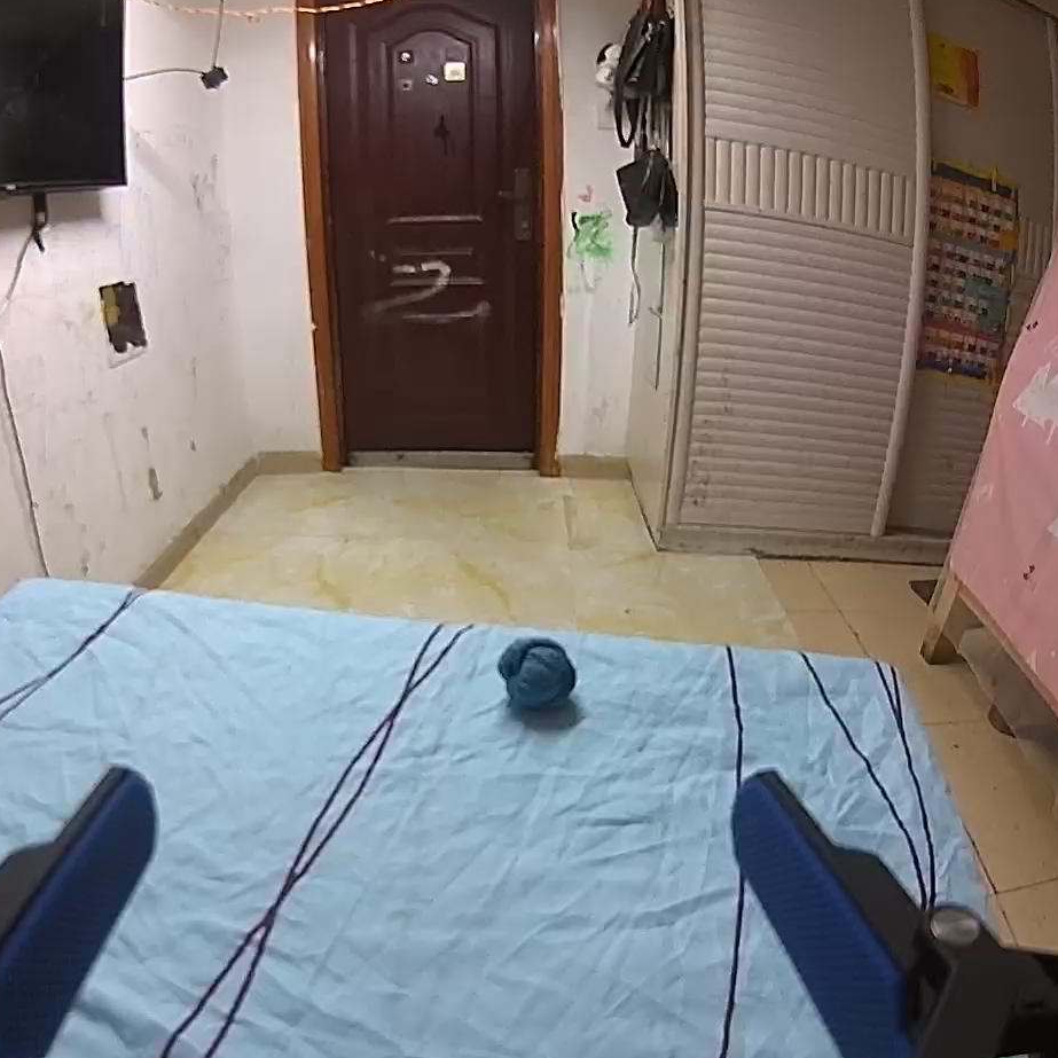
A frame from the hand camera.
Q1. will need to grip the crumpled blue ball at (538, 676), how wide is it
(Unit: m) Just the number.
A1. 0.032

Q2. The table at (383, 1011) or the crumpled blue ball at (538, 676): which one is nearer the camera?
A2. table

